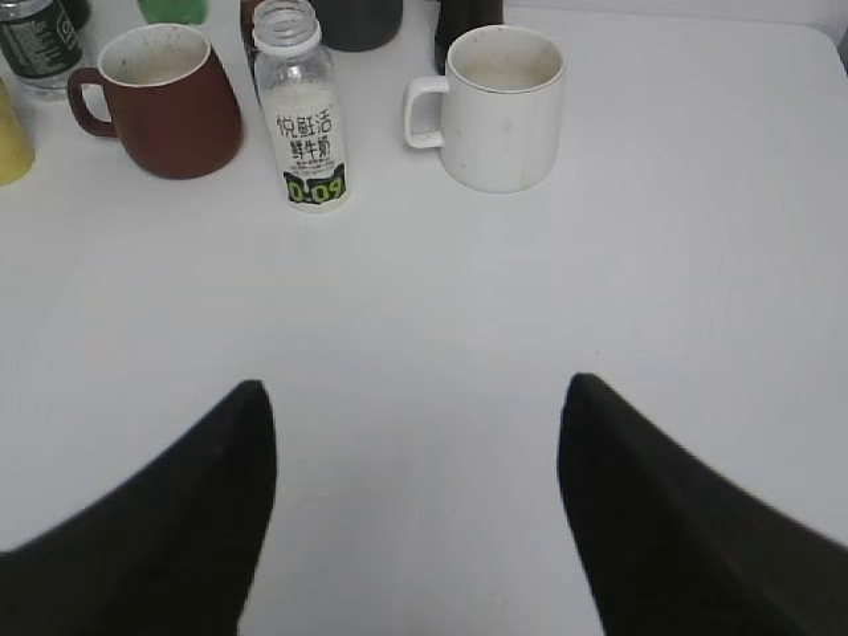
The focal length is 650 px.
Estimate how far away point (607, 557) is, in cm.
9.9
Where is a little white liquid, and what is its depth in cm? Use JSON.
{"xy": [301, 111], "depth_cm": 40.1}
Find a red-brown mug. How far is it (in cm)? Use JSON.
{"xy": [172, 105], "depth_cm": 43.9}
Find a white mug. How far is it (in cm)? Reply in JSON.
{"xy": [501, 105], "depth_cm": 42.6}
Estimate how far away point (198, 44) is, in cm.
46.9
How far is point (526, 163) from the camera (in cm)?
46.1
